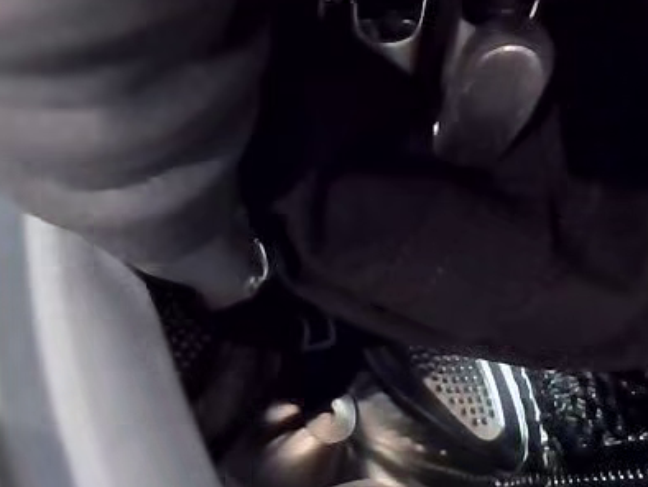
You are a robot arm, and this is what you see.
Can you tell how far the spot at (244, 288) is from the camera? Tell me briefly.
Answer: Approximately 104 mm.
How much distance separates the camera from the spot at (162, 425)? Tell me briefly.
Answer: The spot at (162, 425) sits about 109 mm away.
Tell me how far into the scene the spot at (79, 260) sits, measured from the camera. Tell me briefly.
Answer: It's about 118 mm away.
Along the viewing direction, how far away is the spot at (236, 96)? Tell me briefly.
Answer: 63 mm, roughly.
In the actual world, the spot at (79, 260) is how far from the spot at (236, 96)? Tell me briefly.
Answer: Best guess: 75 mm.
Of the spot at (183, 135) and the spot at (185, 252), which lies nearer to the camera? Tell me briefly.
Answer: Pretty sure it's the spot at (183, 135).
